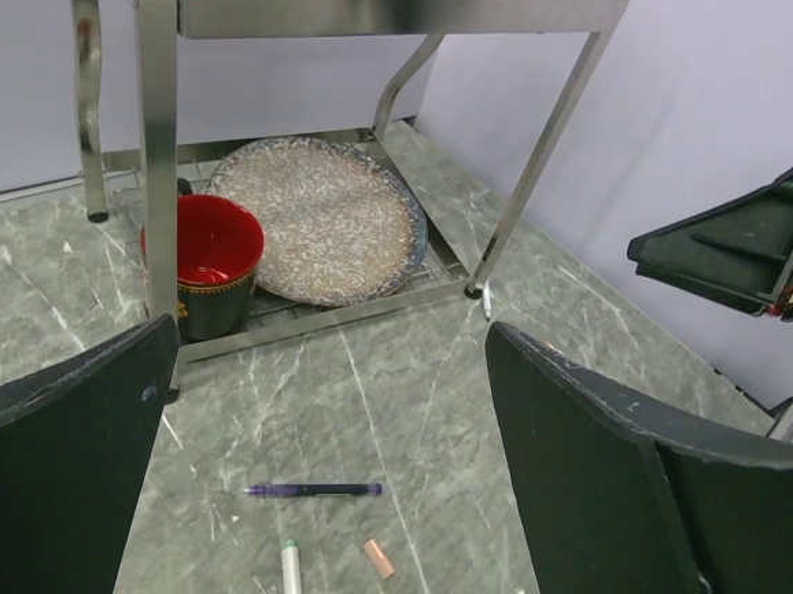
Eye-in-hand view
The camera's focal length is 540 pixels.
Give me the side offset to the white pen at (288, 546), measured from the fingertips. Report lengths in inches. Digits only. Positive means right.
-1.7

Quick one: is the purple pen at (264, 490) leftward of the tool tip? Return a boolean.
True

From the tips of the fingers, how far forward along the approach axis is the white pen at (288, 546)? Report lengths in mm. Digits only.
17

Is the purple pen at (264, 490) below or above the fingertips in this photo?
Below

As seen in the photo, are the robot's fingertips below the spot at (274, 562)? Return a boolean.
False

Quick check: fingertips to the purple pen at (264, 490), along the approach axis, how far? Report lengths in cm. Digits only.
6.1

